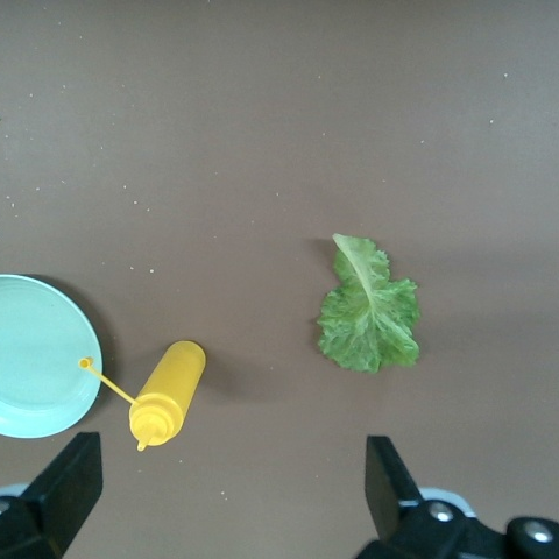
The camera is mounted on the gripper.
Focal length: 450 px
forward distance from the fingertips along the gripper's axis to the bottle @ 160,408: 0.21 meters
the bottle @ 160,408 side relative to gripper (left/right): Left
finger-to-leaf @ 366,320 gap: 0.35 meters
